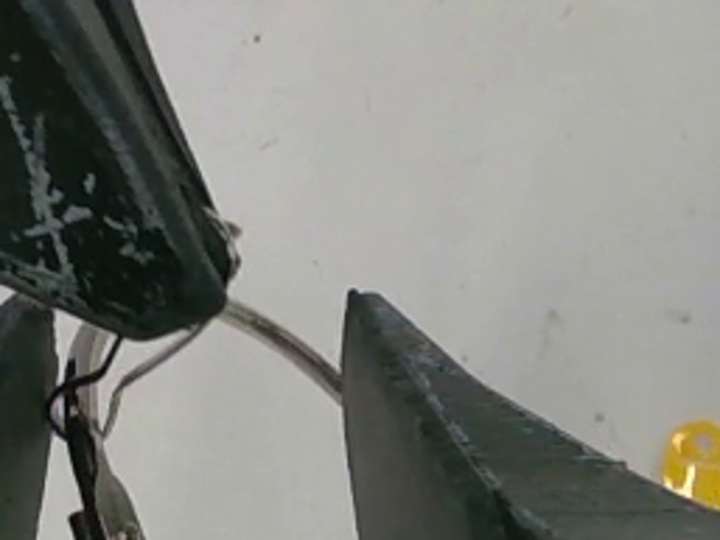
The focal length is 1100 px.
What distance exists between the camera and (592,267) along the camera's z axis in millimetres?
401

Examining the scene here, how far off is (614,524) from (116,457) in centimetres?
51.2

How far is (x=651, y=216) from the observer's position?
0.391 metres

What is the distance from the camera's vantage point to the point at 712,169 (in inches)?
14.94

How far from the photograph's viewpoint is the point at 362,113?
1.687 feet

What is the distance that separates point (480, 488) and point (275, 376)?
415 mm

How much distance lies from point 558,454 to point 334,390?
349 millimetres

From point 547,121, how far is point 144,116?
0.332 metres

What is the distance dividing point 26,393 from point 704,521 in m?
0.071

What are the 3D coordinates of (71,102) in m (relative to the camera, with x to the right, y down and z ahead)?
(-0.031, -0.018, 0.114)

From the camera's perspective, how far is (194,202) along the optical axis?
0.126 meters

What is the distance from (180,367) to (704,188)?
0.276 metres

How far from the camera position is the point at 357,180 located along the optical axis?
0.502 metres

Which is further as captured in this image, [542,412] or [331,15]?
[331,15]

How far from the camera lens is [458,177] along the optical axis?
460 millimetres

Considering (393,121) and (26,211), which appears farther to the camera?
(393,121)

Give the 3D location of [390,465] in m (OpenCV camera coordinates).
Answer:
(0.003, 0.019, 0.111)

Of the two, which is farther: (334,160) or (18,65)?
(334,160)

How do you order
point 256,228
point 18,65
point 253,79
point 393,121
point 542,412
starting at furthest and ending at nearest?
1. point 253,79
2. point 256,228
3. point 393,121
4. point 542,412
5. point 18,65

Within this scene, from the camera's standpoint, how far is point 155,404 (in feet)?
1.826

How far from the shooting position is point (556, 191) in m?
0.421

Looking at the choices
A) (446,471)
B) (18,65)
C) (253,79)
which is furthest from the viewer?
(253,79)

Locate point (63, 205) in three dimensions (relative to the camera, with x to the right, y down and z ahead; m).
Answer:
(-0.033, -0.007, 0.120)
